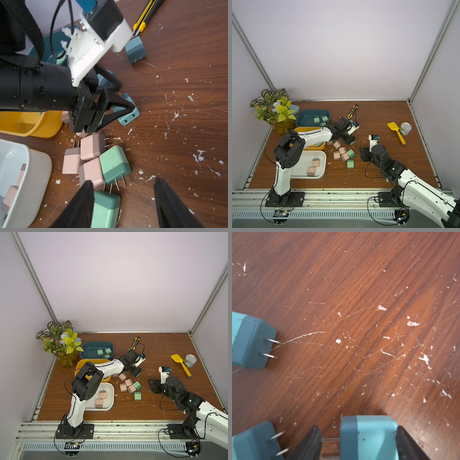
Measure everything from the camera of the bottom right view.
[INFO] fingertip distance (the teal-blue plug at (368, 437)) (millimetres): 10
